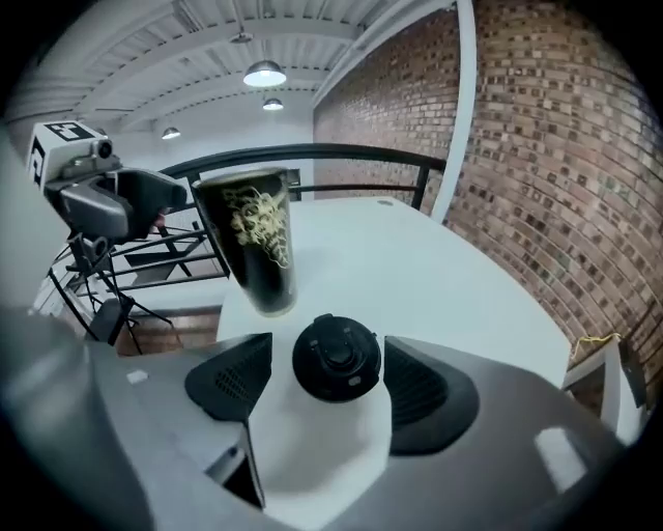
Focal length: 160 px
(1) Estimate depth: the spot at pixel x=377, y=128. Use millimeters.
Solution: 1452 mm
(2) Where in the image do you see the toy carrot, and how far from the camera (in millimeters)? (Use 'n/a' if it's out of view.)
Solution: n/a
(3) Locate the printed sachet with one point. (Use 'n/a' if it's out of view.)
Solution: n/a
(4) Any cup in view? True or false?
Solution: True
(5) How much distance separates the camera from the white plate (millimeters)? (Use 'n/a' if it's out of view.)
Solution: n/a
